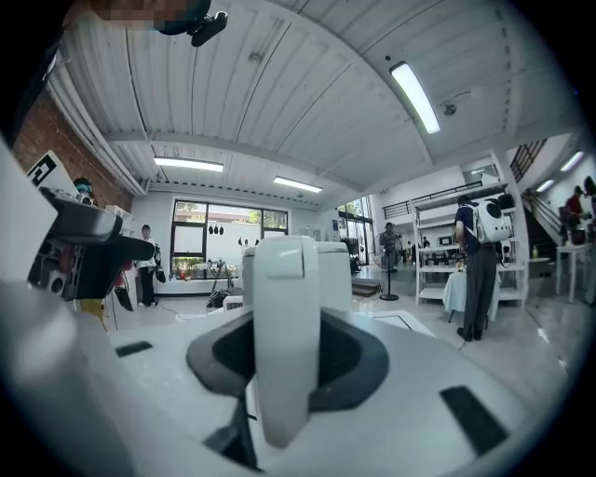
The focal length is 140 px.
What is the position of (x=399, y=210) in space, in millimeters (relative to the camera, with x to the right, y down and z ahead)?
(4176, -1081, 4577)

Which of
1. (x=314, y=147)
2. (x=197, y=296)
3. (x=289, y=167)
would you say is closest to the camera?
(x=314, y=147)

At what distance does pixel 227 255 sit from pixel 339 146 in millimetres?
3735

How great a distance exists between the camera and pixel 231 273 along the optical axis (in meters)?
3.603

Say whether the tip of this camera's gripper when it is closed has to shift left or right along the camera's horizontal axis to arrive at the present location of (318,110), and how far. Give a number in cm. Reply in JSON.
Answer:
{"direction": "right", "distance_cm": 37.1}

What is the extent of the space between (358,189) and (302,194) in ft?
5.203

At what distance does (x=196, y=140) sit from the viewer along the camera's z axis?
166.9 cm

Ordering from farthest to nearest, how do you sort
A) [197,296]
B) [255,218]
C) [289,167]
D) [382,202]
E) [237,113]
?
[382,202] → [255,218] → [197,296] → [289,167] → [237,113]

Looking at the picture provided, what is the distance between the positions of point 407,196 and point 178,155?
6.786 metres

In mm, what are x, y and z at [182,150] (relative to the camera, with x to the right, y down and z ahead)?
(-1934, -1572, 1906)

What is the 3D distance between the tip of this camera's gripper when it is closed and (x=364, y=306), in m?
2.795

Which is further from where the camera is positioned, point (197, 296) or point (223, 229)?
point (223, 229)

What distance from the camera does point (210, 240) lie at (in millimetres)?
3595

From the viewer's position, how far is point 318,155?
7.851 feet

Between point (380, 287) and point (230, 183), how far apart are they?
178.52 inches

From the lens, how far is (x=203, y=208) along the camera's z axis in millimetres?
3537

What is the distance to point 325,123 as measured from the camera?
1.669m

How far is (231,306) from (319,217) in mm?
4882

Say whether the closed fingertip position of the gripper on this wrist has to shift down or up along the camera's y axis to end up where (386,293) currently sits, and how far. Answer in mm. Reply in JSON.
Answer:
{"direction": "down", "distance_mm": 1213}

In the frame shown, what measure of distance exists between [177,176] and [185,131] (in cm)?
153.6

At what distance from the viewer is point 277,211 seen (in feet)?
15.192

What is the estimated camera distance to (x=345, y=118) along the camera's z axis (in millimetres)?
1550

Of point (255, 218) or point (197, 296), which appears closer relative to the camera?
point (197, 296)

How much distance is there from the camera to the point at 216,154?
2194 millimetres

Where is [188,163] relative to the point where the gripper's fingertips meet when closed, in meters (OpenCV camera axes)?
(-1.613, -1.246, 1.698)

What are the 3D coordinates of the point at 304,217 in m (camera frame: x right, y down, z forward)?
(0.504, -0.713, 4.799)

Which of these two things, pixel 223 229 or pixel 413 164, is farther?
pixel 223 229
